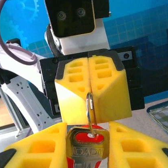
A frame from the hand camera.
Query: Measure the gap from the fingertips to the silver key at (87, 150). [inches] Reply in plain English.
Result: About 0.5 inches.
